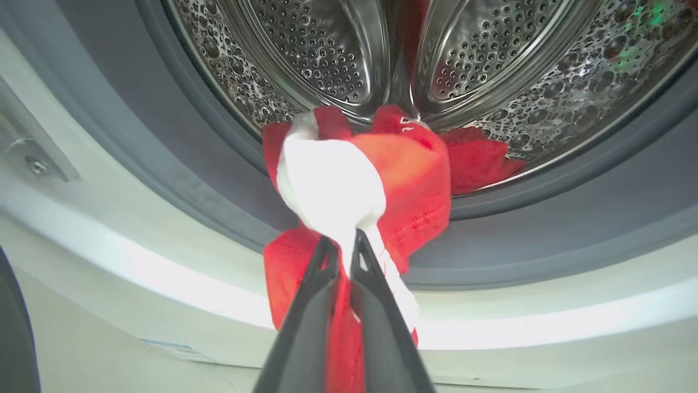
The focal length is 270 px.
> How much more distant than pixel <119, 21> is pixel <88, 166>?
26 mm
> Pixel <188, 323> — depth?
255 mm
> Pixel <555, 192> and pixel <497, 343>: how much farther off is the second one?
47 mm
> What is the distance between the camera and pixel <216, 241>?
178 mm
> Checking: how far is pixel <531, 219> from my camera right now?
170 mm
